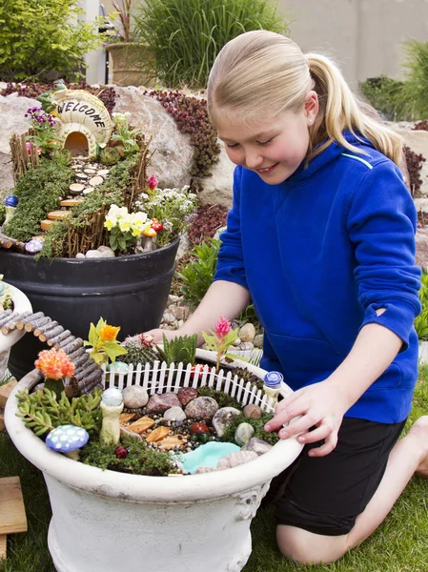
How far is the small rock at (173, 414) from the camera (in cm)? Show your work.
Edges: (163, 416), (186, 416)
Actual size ~ 6.1 cm
Apparent size = 186 - 163 = 23 px
Focal length ~ 630 px
Distance = focal length * actual size / apparent size = 630 * 6.1 / 23 = 167.1 cm
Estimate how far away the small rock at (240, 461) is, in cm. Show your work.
Edges: (217, 467), (257, 454)
Actual size ~ 9.3 cm
Apparent size = sqrt((257 - 217)**2 + (467 - 454)**2) = 42 px
Distance = focal length * actual size / apparent size = 630 * 9.3 / 42 = 139.5 cm
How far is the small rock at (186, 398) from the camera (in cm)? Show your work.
Edges: (179, 402), (195, 389)
Actual size ~ 5.7 cm
Apparent size = sqrt((195 - 179)**2 + (402 - 389)**2) = 21 px
Distance = focal length * actual size / apparent size = 630 * 5.7 / 21 = 171.0 cm
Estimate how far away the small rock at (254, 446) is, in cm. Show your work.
Edges: (241, 450), (271, 445)
Actual size ~ 6.9 cm
Apparent size = sqrt((271 - 241)**2 + (450 - 445)**2) = 30 px
Distance = focal length * actual size / apparent size = 630 * 6.9 / 30 = 144.9 cm
